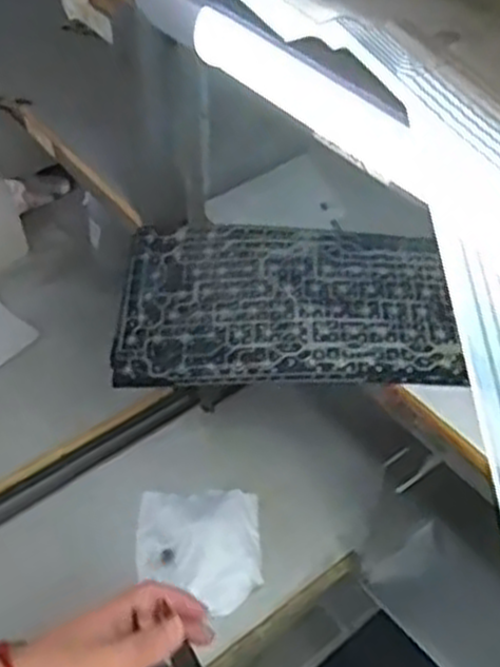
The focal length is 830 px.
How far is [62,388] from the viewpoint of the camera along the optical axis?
82.7 cm

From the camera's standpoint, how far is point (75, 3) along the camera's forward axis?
61.2 centimetres

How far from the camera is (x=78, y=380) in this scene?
0.83 m

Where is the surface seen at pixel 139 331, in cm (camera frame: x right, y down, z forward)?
(-7.9, -0.2, 59.6)

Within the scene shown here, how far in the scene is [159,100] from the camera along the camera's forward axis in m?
0.65

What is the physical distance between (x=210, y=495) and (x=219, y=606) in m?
0.11

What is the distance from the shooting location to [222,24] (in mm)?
278

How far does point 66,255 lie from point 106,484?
333 mm

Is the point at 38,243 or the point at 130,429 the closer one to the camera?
the point at 130,429

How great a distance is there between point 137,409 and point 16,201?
363mm

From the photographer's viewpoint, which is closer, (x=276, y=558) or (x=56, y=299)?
(x=276, y=558)

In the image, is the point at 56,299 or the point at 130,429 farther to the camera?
the point at 56,299

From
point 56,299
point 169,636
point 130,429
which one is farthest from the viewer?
point 56,299

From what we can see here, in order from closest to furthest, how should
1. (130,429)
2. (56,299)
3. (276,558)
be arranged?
(276,558) → (130,429) → (56,299)

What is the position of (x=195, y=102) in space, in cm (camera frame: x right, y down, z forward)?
(-4.1, -17.4, 61.6)

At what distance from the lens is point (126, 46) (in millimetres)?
622

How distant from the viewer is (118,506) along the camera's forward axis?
0.77 meters

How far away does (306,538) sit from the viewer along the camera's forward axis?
2.474 ft

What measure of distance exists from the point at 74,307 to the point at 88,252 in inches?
3.66

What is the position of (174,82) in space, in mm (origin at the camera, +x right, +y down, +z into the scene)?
(-57, -190, 617)

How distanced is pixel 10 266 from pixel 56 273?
6.0 centimetres

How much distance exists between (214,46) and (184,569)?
52.1 centimetres

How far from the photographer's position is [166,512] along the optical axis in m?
0.76
